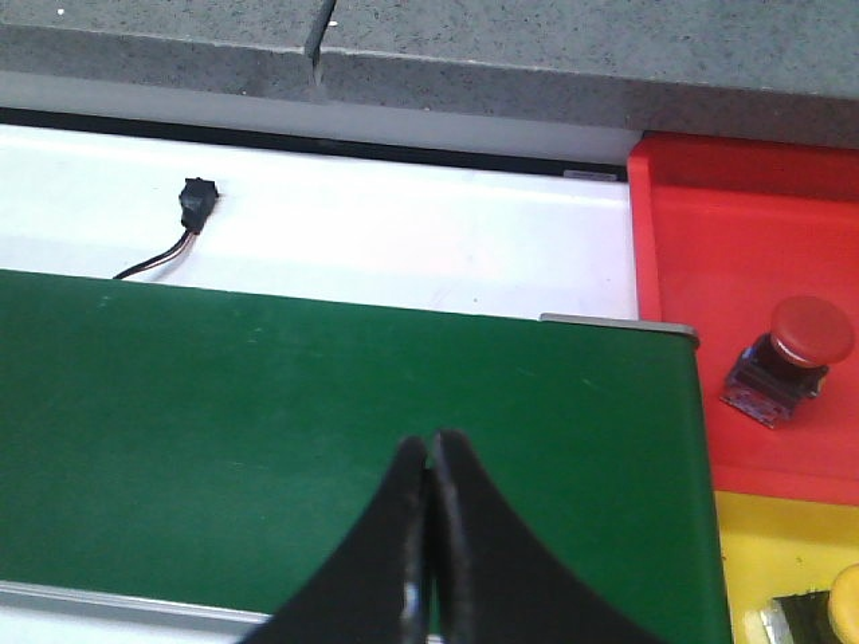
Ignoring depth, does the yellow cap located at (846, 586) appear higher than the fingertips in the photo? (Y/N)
N
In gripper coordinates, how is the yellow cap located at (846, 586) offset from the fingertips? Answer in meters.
right 0.160 m; down 0.123 m; forward 0.108 m
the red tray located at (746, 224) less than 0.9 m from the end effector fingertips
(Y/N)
Y
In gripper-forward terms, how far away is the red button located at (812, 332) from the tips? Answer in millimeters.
202 mm
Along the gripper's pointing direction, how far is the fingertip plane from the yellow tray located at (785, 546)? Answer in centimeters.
17.9 cm
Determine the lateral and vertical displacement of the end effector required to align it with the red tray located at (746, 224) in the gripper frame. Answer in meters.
right 0.218 m; down 0.038 m
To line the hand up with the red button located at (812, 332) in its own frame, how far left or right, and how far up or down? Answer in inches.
right 7.2 in; down 2.1 in
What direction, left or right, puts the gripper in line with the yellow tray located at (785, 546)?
right
